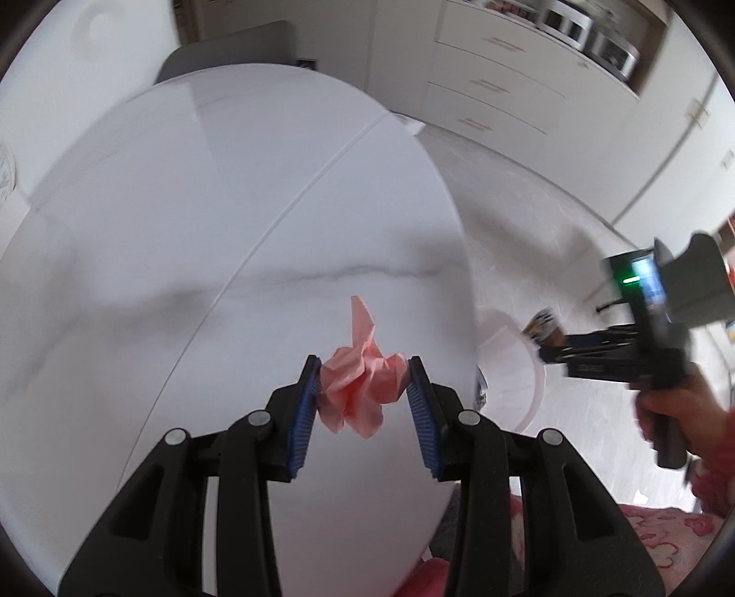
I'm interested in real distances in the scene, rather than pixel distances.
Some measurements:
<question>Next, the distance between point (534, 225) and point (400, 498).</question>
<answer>1.557 meters</answer>
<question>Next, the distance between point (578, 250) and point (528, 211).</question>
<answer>0.389 meters</answer>
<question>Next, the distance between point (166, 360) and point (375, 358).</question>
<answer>0.201 meters</answer>
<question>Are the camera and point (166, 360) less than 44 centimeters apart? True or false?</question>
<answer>true</answer>
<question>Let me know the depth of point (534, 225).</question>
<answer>1.312 meters</answer>
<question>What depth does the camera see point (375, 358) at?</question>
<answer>0.115 meters</answer>
